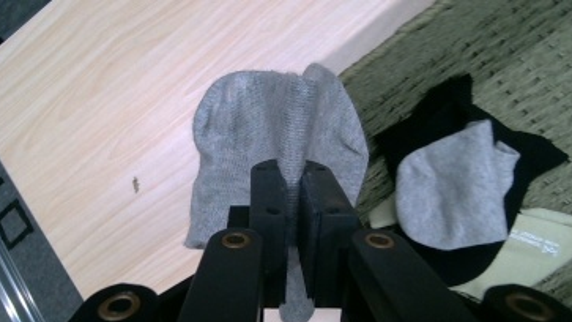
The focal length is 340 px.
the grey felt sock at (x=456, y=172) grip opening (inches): 3.4
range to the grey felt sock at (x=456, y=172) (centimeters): 23.3
